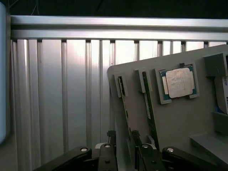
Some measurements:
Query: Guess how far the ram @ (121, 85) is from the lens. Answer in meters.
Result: 0.208 meters
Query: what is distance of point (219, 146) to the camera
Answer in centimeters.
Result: 20.0 centimeters
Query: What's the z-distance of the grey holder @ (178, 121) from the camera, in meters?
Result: 0.234 meters
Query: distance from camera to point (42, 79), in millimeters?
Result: 232 millimeters
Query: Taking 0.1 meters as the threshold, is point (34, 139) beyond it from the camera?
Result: Yes
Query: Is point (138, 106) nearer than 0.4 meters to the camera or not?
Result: Yes
